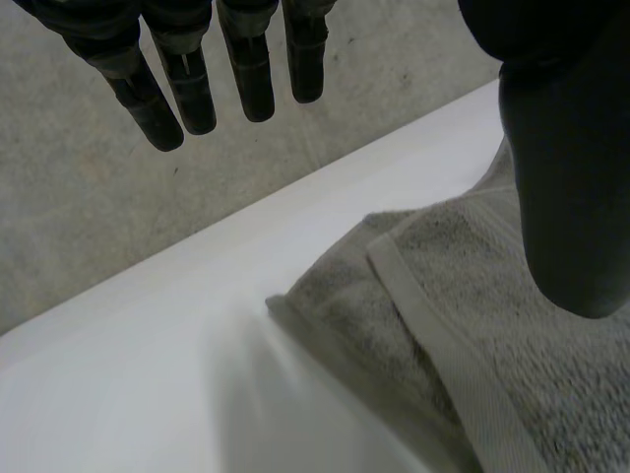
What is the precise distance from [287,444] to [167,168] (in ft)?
1.593

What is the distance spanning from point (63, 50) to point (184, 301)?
378 mm

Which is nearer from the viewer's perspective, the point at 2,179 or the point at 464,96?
the point at 2,179

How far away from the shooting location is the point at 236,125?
0.598 m

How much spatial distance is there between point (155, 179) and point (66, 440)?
1.268 feet

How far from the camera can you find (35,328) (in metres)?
0.511

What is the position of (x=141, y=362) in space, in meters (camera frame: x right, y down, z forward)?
(-0.145, 0.101, 0.318)

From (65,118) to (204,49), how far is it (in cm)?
21.2

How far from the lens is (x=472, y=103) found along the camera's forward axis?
643 mm

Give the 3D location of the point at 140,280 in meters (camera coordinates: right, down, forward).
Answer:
(-0.233, 0.054, 0.512)

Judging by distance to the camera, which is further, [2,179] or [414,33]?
[414,33]

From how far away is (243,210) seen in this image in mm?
617

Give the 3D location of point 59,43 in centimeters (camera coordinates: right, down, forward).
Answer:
(-33.0, -25.2, 49.3)

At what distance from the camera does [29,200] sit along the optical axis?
0.522m

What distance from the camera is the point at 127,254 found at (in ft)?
1.916

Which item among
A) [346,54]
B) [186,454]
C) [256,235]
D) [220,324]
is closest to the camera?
[186,454]

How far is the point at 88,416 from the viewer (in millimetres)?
283

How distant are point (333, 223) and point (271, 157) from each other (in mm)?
261

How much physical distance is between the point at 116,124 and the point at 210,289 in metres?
0.310

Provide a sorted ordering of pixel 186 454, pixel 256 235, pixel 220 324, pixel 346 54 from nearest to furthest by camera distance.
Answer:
pixel 186 454, pixel 220 324, pixel 256 235, pixel 346 54

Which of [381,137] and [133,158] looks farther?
[381,137]

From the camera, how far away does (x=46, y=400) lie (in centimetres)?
33.0

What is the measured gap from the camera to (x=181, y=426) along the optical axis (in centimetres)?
23.3
